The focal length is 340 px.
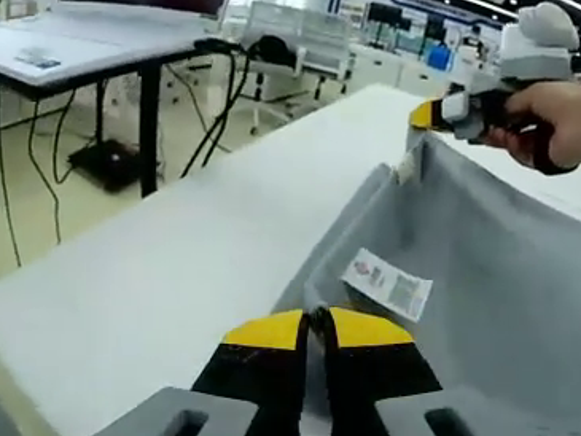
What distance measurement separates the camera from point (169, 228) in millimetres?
253

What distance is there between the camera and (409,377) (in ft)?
0.244

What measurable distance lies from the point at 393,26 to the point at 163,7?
5.838 metres

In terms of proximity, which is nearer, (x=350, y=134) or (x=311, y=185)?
(x=311, y=185)

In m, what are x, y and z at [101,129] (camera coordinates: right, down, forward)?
(-0.992, -0.404, 1.506)

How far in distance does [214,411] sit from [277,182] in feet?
0.969

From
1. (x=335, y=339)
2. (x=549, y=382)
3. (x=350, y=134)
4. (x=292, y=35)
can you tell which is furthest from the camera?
(x=292, y=35)

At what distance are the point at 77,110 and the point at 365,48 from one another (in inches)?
99.27

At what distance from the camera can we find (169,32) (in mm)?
314

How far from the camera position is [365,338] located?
0.094 metres

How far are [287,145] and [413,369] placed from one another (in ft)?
1.256

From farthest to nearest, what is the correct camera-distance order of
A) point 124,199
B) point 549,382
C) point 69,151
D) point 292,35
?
point 292,35, point 69,151, point 124,199, point 549,382

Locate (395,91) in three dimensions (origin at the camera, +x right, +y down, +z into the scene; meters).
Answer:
(0.341, -0.408, 1.008)

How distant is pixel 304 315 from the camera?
0.360 ft

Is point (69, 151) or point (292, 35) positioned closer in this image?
point (69, 151)

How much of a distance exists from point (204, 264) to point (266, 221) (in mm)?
75

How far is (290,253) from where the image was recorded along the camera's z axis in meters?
0.257

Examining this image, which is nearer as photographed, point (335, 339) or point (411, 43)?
point (335, 339)

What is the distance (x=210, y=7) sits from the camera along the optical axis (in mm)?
332

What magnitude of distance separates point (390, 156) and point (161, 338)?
0.402 meters

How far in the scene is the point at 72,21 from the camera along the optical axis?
1.055ft

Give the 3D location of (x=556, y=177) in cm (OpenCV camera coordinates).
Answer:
(58.4, -6.4, 57.5)

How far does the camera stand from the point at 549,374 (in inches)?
6.49
